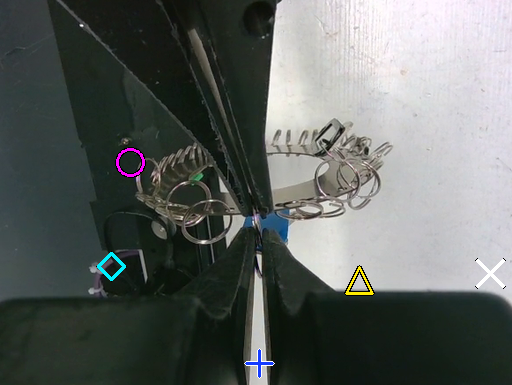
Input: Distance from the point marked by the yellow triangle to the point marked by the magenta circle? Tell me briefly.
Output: Approximately 29.8 cm.
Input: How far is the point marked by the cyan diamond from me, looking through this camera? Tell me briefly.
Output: I'd say 44.7 cm.
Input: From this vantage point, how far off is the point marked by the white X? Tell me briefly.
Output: It's 37.9 cm away.
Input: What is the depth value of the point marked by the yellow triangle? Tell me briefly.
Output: Its depth is about 40.4 cm.
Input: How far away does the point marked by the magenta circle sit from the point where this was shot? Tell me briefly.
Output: Its depth is about 40.0 cm.
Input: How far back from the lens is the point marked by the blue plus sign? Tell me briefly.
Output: The depth is 46.3 cm.
